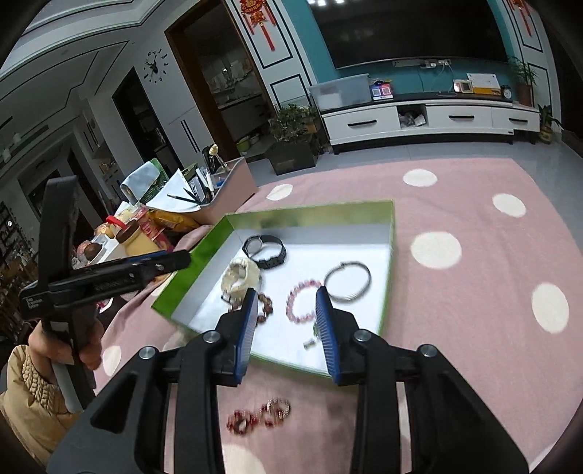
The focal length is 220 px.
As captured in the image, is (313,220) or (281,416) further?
(313,220)

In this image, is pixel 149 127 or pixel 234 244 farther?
pixel 149 127

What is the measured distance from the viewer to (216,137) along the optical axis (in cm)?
244.1

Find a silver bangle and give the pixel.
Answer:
(346, 281)

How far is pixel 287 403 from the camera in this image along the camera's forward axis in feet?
0.579

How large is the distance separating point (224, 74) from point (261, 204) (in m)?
4.133

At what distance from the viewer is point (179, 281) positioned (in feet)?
0.970

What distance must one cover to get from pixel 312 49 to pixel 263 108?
7.303 feet

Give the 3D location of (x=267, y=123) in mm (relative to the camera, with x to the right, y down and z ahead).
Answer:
(-362, -1978, 3548)

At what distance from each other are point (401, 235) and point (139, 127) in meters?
4.284

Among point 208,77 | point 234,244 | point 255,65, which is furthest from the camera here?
point 208,77

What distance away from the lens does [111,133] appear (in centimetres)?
245.7

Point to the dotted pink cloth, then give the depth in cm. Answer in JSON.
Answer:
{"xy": [474, 226], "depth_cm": 24.4}

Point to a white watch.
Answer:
(241, 277)

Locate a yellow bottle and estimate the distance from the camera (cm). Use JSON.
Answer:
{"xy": [140, 243], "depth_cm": 39.0}

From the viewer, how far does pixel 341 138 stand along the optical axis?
1.668 meters

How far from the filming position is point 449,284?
206 mm

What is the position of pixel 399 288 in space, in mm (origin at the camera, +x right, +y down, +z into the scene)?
(129, 60, 234)

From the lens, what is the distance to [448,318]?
0.179 metres

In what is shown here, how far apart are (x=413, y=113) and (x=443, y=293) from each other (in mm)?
1781

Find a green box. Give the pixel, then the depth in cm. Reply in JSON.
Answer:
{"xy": [392, 233], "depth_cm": 20.5}

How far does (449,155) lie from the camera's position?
1.199 m

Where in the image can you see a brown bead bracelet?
(266,306)
